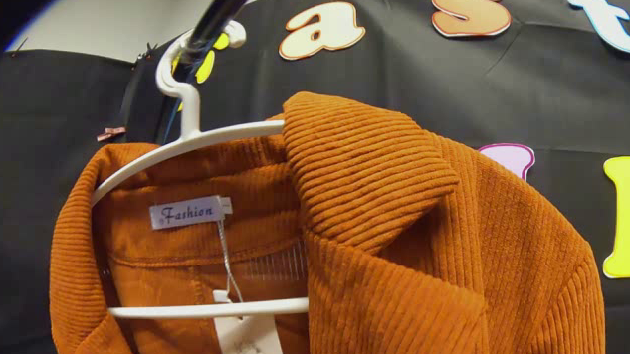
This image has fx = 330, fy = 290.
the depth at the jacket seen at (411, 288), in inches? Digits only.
4.0

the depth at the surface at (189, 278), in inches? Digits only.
6.5

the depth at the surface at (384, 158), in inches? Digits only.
4.8

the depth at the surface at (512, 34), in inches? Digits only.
22.1

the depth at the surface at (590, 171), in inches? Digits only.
17.2

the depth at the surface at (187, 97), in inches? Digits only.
6.3

